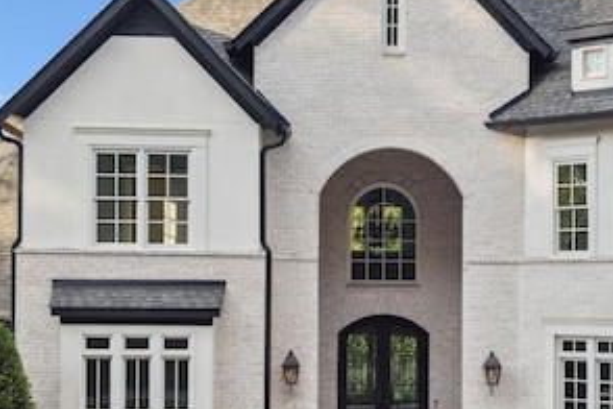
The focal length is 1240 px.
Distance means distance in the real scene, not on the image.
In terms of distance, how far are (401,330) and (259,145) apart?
5.38 metres

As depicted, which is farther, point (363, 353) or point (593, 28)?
point (363, 353)

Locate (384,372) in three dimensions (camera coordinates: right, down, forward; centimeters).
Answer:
(151, 323, 2395)

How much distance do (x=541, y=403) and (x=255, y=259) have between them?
544 cm

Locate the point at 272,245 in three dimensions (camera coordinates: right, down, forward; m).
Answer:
(-0.57, 0.69, 21.29)

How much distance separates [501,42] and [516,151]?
1946 millimetres

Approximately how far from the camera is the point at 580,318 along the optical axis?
20.3 m

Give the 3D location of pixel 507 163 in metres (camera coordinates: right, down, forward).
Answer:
(3.52, -0.71, 21.42)

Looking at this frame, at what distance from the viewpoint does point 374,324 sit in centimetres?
2400

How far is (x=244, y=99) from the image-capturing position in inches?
804

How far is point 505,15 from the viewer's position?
2132cm

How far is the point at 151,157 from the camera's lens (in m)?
20.8

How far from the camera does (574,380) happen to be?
67.7ft

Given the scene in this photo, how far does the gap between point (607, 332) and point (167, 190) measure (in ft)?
25.0

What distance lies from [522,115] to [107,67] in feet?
22.9

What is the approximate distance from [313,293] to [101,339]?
3.58 m

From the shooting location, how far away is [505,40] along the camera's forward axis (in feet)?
70.7

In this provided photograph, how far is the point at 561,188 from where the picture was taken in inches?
823

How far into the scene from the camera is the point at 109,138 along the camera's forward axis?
67.9 feet
